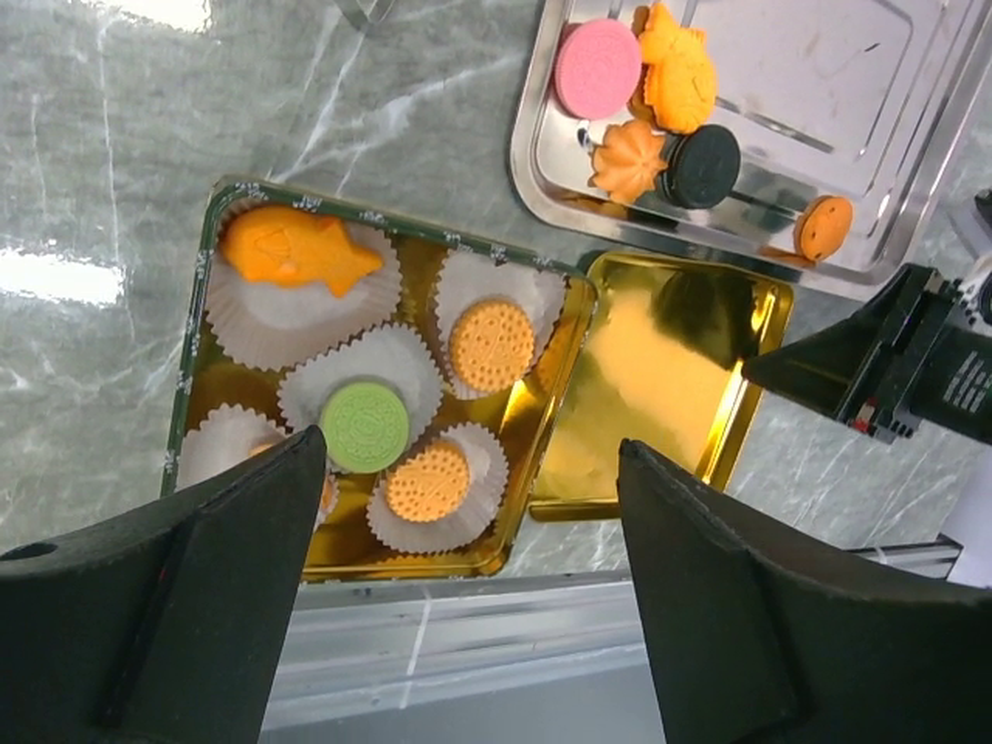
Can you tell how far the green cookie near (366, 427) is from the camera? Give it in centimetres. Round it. From the viewpoint of this photo, the green cookie near (366, 427) is 29 centimetres away.
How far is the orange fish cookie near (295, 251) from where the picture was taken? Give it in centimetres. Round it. Along the camera's viewing axis, the orange fish cookie near (295, 251) is 25 centimetres out.
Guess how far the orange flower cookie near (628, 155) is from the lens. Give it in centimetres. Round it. The range from the camera to the orange flower cookie near (628, 155) is 31 centimetres.
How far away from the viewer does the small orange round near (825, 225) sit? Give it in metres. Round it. The small orange round near (825, 225) appears at a camera distance of 0.40 metres.
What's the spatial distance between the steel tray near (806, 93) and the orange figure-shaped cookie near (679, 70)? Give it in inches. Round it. distance from the steel tray near (806, 93) to the orange figure-shaped cookie near (679, 70) is roughly 5 inches
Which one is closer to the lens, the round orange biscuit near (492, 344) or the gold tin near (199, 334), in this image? Of the gold tin near (199, 334) and the round orange biscuit near (492, 344), the one nearer the lens is the gold tin.
